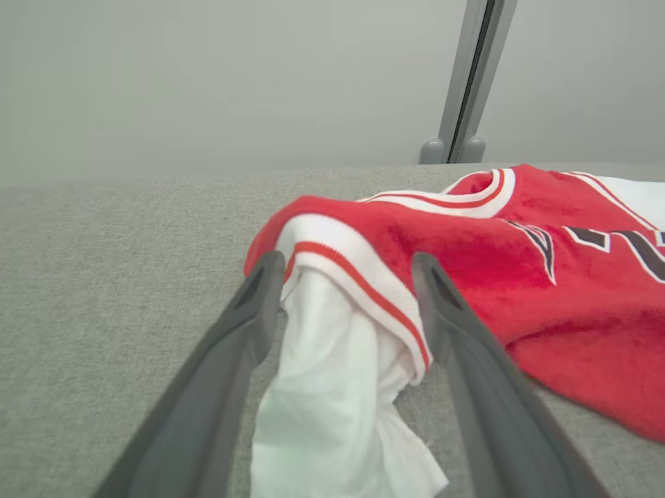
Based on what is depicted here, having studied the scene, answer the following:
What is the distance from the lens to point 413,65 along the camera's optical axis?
47.3 cm

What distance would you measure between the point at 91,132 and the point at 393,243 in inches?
23.27

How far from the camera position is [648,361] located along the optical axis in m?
0.13

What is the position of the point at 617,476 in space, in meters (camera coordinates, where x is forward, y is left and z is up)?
(0.115, -0.106, -0.086)

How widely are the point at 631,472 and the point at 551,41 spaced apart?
0.56m

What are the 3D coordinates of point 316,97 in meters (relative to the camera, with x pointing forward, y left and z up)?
(0.501, 0.024, 0.226)

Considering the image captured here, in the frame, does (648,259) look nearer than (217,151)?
Yes

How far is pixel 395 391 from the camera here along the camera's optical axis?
0.13 m

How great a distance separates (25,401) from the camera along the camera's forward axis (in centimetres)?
14.8

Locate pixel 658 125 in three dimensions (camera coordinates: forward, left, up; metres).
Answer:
(0.539, -0.589, 0.224)

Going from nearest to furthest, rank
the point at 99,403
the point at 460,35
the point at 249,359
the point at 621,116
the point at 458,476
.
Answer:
the point at 249,359
the point at 458,476
the point at 99,403
the point at 460,35
the point at 621,116

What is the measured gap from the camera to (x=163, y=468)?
0.178 ft

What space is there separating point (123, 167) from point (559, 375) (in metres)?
0.64

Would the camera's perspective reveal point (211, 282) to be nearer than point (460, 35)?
Yes

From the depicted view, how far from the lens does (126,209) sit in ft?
0.84

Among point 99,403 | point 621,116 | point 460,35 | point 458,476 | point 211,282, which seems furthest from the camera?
point 621,116

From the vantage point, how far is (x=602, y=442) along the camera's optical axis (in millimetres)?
123

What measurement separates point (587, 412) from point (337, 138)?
0.49 meters

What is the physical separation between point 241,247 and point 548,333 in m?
0.17

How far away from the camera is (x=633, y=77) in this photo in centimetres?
48.4

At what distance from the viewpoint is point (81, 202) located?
10.59 inches

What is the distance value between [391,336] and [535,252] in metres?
0.08

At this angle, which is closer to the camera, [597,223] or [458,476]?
[458,476]
